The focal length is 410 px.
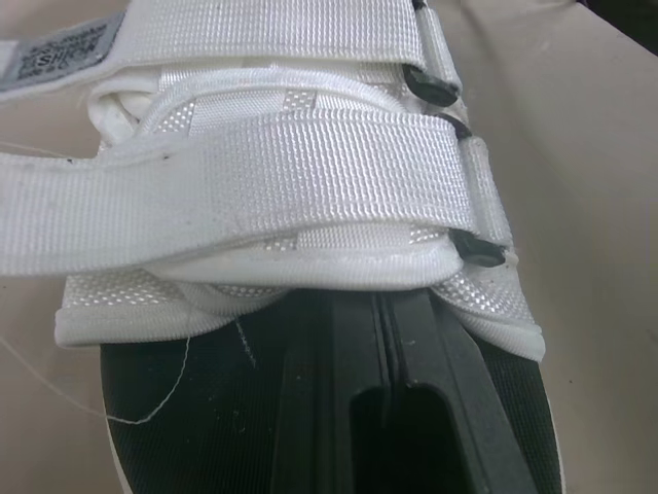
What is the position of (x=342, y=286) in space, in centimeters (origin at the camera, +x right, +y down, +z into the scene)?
(0.2, 0.6, 6.3)

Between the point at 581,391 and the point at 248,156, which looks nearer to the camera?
the point at 248,156

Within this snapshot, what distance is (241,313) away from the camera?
0.08 m

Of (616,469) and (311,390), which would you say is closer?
(311,390)

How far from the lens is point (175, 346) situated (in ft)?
0.27

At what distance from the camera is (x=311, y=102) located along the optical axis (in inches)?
3.01

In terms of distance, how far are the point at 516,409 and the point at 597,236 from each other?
0.219 feet

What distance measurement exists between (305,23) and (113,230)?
0.05 metres

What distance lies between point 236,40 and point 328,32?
0.060ft

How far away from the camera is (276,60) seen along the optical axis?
0.08 m

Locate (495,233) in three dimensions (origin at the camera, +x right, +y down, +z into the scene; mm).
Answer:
(29, -2, 71)

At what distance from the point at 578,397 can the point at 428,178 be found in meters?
0.06

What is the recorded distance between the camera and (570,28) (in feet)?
0.68

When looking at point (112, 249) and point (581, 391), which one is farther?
point (581, 391)

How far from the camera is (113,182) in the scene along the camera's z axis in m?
0.07

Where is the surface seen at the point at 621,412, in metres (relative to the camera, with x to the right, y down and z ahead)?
(0.062, 0.036, 0.086)

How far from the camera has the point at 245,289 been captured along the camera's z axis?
74 mm

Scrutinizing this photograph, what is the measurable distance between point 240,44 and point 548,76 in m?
0.15

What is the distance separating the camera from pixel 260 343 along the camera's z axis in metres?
0.08

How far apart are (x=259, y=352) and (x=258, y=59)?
57mm

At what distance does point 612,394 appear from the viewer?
0.09 m
